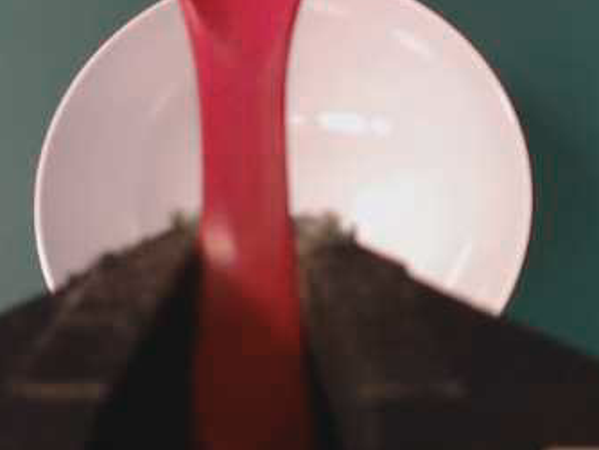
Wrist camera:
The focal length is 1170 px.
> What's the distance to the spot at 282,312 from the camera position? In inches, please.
5.6 inches
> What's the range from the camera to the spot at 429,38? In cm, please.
37.8 centimetres
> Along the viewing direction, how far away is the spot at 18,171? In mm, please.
434 millimetres
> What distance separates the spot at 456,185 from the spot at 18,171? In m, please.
0.164 metres
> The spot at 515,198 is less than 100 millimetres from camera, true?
no
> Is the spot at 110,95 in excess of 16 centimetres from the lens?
yes
